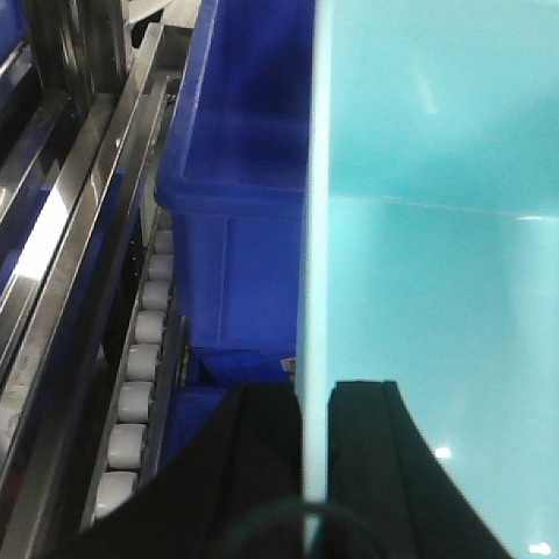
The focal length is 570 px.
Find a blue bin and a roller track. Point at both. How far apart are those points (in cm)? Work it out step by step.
Blue bin: at (503, 291), depth ≈ 23.4 cm
Roller track: at (135, 386), depth ≈ 46.4 cm
Difference across the image ≈ 23.3 cm
Depth difference = 46.4 − 23.4 = 23.0 cm
Straight-line distance = √(difference across the image² + depth difference²) = √(23.3² + 23.0²) = 32.7 cm
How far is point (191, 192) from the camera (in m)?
0.364
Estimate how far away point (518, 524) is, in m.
0.203
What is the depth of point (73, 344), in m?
0.481
